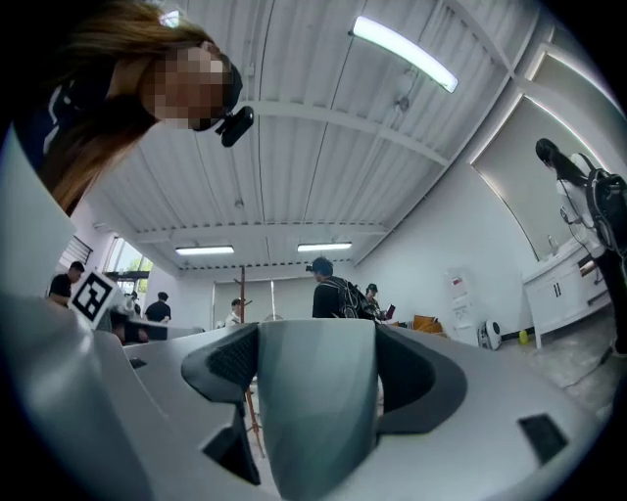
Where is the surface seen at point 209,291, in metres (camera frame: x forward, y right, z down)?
(4.581, -3.813, 1.447)

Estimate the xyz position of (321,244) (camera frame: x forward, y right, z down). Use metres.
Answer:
(3.746, 0.183, -0.179)

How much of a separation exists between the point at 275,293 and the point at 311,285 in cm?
139.3

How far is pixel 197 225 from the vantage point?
2883mm

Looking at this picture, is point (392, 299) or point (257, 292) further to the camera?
point (257, 292)

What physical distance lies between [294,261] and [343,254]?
193.9 cm

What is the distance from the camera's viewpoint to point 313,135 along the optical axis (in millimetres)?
1805

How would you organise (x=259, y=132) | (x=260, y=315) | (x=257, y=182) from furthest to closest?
(x=260, y=315) > (x=257, y=182) > (x=259, y=132)

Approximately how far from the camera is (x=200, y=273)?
4.698m

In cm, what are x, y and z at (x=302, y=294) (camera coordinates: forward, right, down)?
(553.0, -47.7, 165.3)

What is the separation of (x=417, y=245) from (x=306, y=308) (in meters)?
4.293

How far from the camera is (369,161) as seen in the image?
230.8cm

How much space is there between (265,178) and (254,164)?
320 millimetres

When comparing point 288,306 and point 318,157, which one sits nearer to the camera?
point 318,157

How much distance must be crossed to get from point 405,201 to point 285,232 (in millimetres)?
3144

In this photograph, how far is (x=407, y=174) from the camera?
2.627 m

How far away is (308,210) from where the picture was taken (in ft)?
10.543

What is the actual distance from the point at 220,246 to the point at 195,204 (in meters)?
1.116

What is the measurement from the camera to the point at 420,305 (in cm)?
326.0

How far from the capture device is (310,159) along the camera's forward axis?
7.075 feet

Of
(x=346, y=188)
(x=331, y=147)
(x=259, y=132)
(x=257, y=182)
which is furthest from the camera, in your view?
(x=346, y=188)

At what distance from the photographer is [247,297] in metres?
4.998
